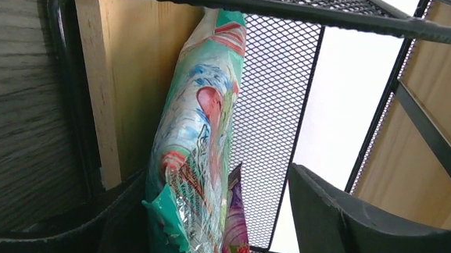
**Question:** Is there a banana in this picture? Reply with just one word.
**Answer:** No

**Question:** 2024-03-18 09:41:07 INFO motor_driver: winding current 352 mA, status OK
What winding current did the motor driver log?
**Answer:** It logged 352 mA.

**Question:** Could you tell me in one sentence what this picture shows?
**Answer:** A shiny, crinkled plastic package with a colourful print sits beside black wire mesh and wooden surfaces, with dark gripper fingers at the bottom of the view.

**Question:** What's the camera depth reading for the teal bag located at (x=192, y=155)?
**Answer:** About 10.6 centimeters

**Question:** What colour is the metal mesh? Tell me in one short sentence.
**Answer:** The metal mesh is black.

